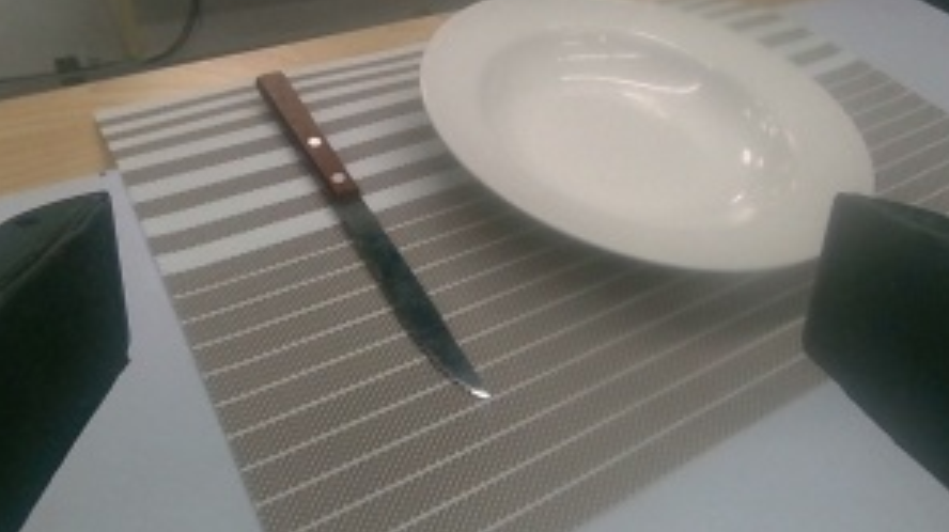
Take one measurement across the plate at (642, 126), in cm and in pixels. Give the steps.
Actual size ≈ 21.0 cm
Edge pixels: (422, 69), (871, 192)
Size in pixels = √((871 - 422)² + (192 - 69)²) = 466 px
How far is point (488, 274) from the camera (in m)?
0.294
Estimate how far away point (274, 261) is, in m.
0.288
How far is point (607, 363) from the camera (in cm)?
26.8
